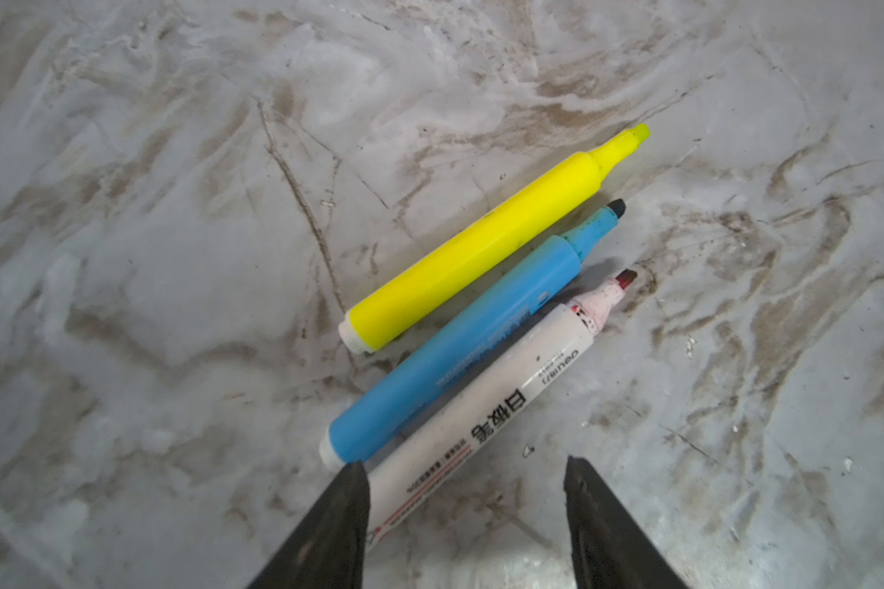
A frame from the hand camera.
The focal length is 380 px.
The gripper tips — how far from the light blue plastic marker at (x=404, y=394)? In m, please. 0.032
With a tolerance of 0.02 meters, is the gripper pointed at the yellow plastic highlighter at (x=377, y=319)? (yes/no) no
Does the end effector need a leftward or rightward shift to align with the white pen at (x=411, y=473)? left
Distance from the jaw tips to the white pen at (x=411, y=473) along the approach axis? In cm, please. 1.0
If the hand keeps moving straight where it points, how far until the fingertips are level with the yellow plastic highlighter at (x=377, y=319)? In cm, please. 3.7
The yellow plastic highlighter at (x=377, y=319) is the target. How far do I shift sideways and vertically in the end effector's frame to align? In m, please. left 0.029 and up 0.020
